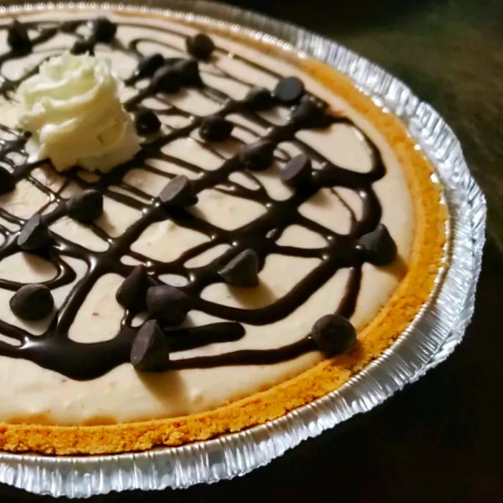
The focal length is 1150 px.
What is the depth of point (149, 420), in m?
0.26
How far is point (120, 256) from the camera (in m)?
0.29
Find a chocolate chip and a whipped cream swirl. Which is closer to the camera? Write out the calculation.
Chocolate chip: at (150, 348), depth ≈ 26.3 cm
Whipped cream swirl: at (76, 114), depth ≈ 31.8 cm
Compare the depths: 26.3 < 31.8
Closer to the camera: chocolate chip
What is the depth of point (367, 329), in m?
0.29
